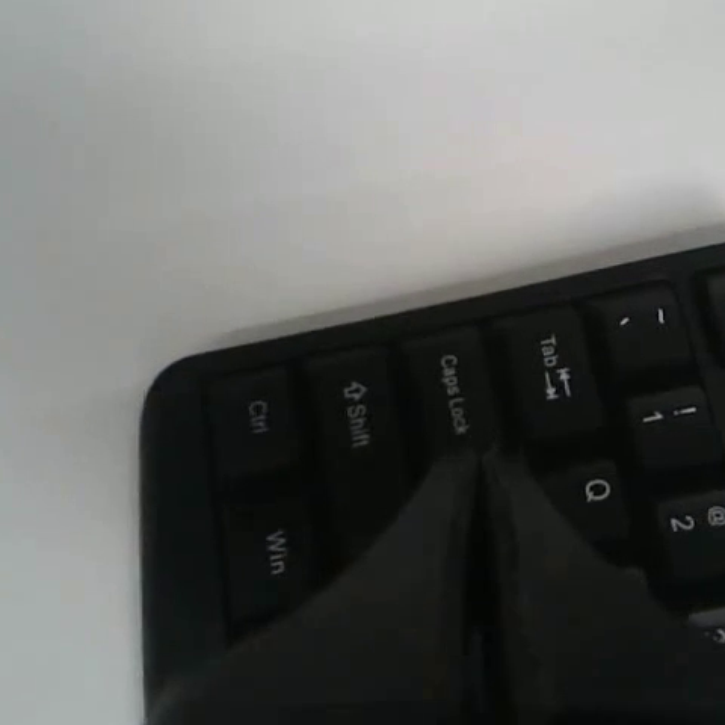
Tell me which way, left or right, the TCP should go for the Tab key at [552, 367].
right
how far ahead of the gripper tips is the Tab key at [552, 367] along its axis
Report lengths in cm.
about 3.0 centimeters
